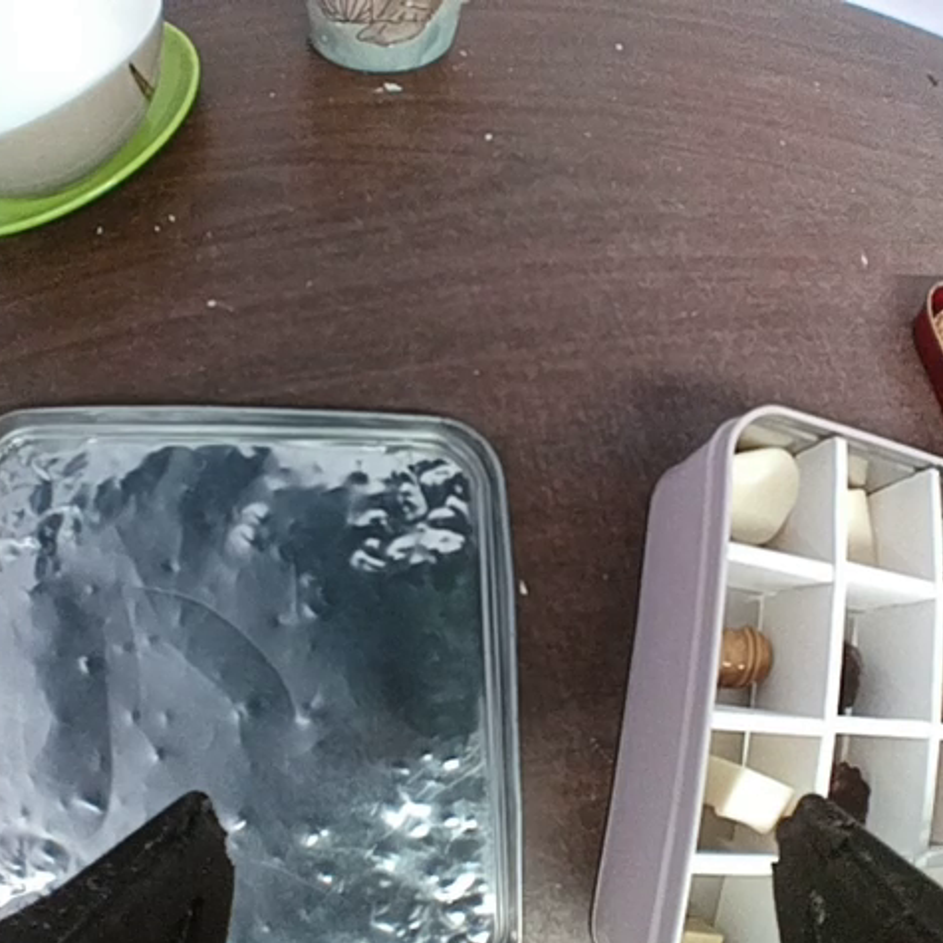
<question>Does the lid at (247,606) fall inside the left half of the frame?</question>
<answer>yes</answer>
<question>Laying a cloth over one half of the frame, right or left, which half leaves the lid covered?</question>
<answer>left</answer>
